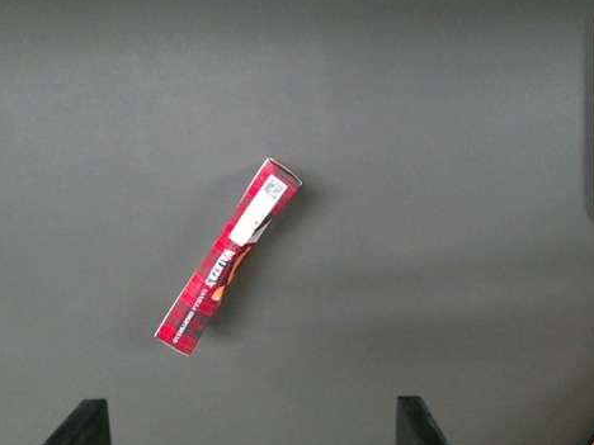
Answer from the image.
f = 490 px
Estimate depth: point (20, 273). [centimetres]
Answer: 56.0 cm
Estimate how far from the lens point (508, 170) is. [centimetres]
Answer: 56.0 cm
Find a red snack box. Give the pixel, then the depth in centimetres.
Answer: (229, 256), 49.4 cm
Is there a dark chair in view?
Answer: nope
